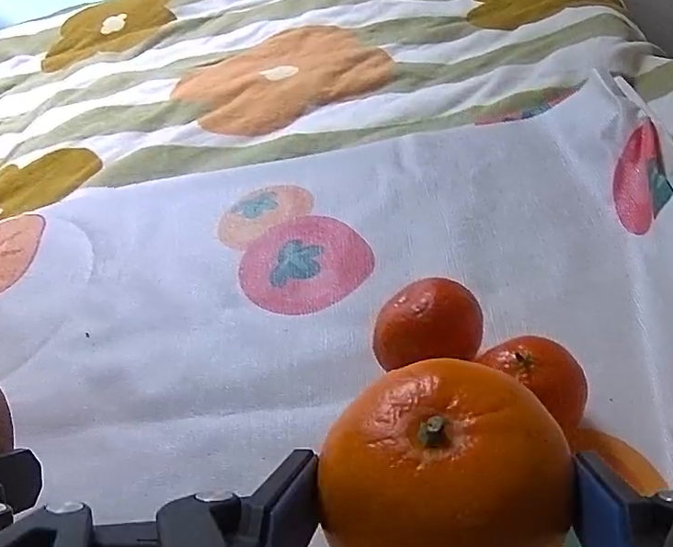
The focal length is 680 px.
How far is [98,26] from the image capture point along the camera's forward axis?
3.744 ft

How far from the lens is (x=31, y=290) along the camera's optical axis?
322 mm

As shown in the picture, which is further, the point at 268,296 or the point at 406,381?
the point at 268,296

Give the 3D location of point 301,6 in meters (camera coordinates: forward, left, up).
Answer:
(1.015, 0.064, 0.414)

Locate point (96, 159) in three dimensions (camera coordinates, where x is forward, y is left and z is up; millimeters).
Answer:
(778, 288, 136)

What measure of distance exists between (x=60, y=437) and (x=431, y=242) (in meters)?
0.18

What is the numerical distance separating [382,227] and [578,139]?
0.11 m

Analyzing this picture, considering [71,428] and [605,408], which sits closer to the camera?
[605,408]

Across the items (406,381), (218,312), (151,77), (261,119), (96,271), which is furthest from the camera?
(151,77)

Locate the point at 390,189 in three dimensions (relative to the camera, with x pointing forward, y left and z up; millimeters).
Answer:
(329, -26, 40)

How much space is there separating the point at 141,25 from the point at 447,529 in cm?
115.3

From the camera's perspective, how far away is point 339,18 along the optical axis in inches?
38.12

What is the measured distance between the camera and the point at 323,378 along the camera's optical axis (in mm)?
250

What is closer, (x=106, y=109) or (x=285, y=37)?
(x=106, y=109)

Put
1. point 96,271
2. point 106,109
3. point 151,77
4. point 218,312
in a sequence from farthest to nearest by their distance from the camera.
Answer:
point 151,77, point 106,109, point 96,271, point 218,312

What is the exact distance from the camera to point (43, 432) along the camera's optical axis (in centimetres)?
25.3

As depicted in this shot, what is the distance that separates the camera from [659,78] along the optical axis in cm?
66.2

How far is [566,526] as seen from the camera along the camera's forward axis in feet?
0.39

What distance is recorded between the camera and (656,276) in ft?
0.77

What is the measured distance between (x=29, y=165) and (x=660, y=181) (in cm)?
77.1

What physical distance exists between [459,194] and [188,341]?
0.14 meters

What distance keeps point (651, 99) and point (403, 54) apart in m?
0.34

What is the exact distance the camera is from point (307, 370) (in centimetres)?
25.4
